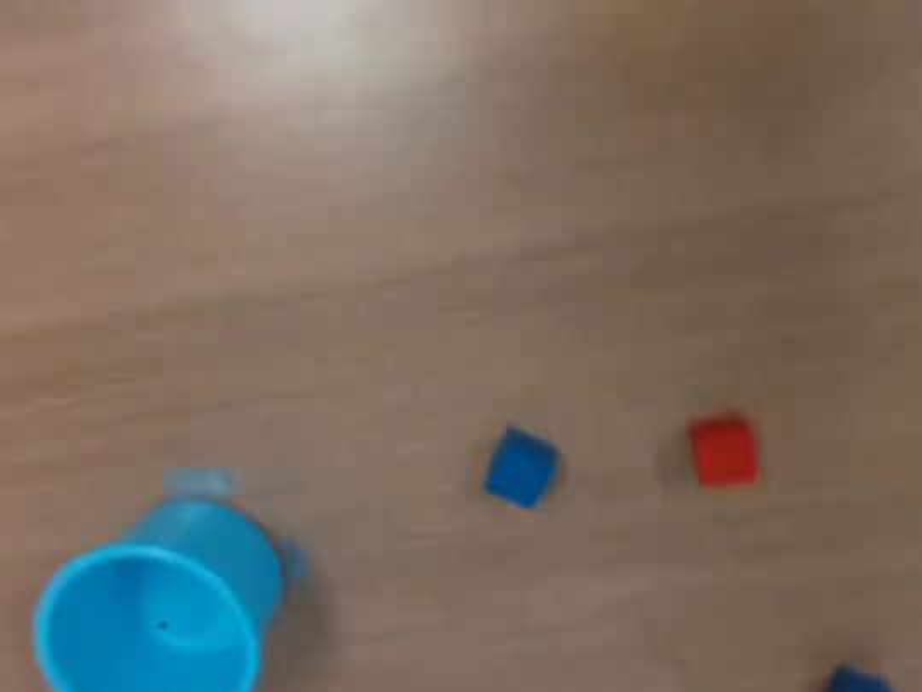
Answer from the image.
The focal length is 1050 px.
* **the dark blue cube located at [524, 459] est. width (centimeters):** 2.8
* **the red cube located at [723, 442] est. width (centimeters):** 2.6
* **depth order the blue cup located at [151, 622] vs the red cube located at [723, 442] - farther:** blue cup
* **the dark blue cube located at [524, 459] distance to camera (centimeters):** 47.5
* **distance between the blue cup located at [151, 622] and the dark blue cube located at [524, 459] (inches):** 8.5
